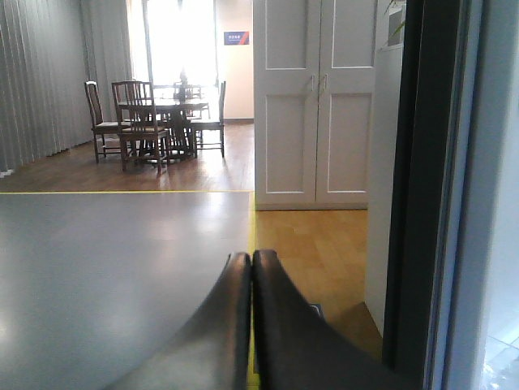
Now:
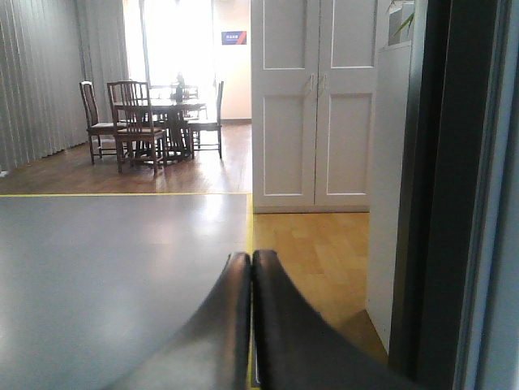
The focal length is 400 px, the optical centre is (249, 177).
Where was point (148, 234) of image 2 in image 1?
[153, 230]
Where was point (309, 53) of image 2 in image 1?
[310, 53]
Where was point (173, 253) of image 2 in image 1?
[177, 248]
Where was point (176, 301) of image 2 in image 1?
[181, 293]
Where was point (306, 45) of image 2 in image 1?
[307, 45]
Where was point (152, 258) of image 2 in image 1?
[157, 253]
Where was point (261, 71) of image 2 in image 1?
[263, 71]
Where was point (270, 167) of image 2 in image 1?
[272, 165]
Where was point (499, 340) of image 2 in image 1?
[466, 300]
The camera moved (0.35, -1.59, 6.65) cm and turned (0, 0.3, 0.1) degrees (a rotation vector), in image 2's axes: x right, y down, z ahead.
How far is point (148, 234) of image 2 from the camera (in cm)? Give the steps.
In image 1: (153, 230)
Lens distortion: small
With the camera's turn undone = (153, 230) rotated by (0, -0.3, -0.1) degrees = (151, 230)
Shift in y = 230 - 234 = -4 px, too small to triangulate
Estimated depth ~ 283.7 cm
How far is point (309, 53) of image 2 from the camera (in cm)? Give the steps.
In image 1: (310, 53)
Lens distortion: small
With the camera's turn undone = (310, 53) rotated by (0, -0.3, -0.1) degrees = (308, 53)
Shift in x = 308 - 309 = -1 px, too small to triangulate
Estimated depth ~ 292.6 cm
